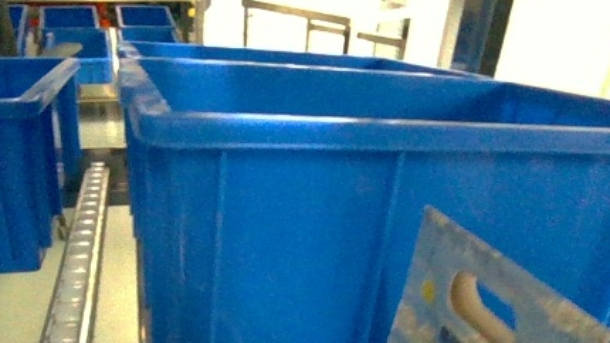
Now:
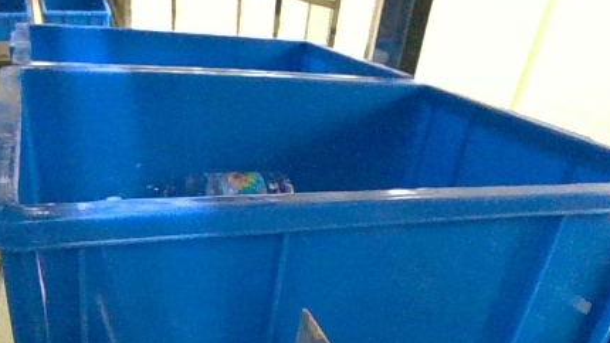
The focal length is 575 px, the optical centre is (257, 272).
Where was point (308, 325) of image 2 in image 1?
[432, 217]
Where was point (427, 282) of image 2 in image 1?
[530, 221]
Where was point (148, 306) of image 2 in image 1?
[274, 217]
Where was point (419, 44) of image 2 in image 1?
[497, 52]
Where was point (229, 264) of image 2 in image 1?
[348, 180]
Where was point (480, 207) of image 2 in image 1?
[583, 143]
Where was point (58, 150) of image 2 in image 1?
hidden
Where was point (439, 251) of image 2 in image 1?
[542, 188]
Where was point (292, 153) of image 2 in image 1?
hidden
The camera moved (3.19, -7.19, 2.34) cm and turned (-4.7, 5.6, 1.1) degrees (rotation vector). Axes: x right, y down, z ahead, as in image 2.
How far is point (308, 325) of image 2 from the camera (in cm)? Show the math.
Same point in image 1: (432, 217)
Lens distortion: small
With the camera's turn undone = (432, 217) rotated by (4.7, -5.6, -1.1) degrees = (372, 168)
Shift in y = 168 - 325 = -157 px
Pixels from centre = 168 - 272 = -104 px
Depth = (focal length * move down - pixels from centre * move ahead) / shift = (575 * (-7.19) - (-104) * 2.34) / (-157) = (-4134.25 - (-243.36)) / (-157) = -3890.89 / (-157) = 24.8 cm
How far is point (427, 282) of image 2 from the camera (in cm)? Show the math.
Same point in image 1: (530, 221)
Lens distortion: small
With the camera's turn undone = (530, 221) rotated by (4.7, -5.6, -1.1) degrees = (465, 171)
Shift in y = 171 - 282 = -111 px
Pixels from centre = 171 - 272 = -101 px
Depth = (focal length * move down - pixels from centre * move ahead) / shift = (575 * (-7.19) - (-101) * 2.34) / (-111) = (-4134.25 - (-236.34)) / (-111) = -3897.91 / (-111) = 35.1 cm
